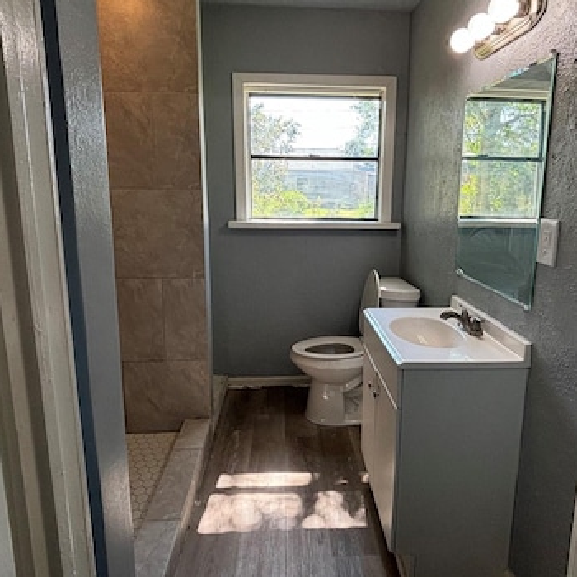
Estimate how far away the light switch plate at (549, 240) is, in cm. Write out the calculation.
Endpoints: (550, 218), (545, 266)
Real size ~ 14.3 cm
Apparent size = sqrt((550 - 545)**2 + (266 - 218)**2) = 48 px
Focal length ~ 420 px
Distance from the camera = focal length * real size / apparent size = 420 * 14.3 / 48 = 125.1 cm
